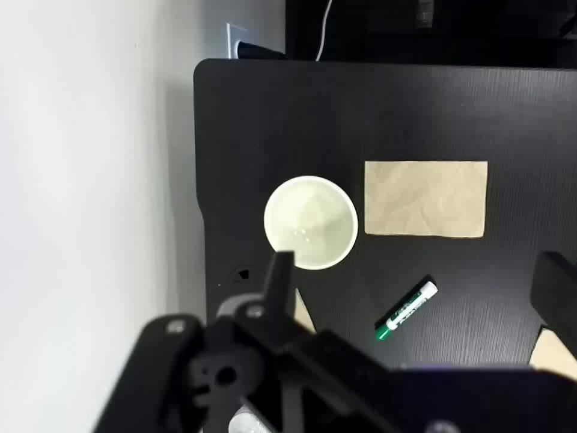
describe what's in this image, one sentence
A top-down view past a black gripper shows a round white bowl, a tan rectangular piece of paper or cloth, and a green and white marker on a black tabletop next to a white wall.
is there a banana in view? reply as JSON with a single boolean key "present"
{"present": false}
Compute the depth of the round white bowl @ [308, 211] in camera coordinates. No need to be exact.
25 inches
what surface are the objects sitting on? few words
a black wood-grain tabletop
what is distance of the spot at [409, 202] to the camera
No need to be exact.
24 inches
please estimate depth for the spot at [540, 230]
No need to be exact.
23 inches
